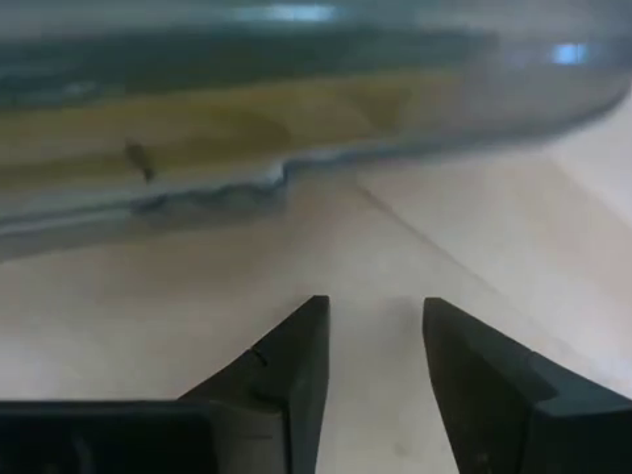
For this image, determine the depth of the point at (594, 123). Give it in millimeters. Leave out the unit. 121
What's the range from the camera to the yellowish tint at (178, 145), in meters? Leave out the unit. 0.104
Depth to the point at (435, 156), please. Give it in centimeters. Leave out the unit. 11.3
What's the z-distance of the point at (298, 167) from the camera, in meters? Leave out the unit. 0.107
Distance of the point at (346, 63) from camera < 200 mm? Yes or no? yes
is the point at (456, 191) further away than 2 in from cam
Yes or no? yes
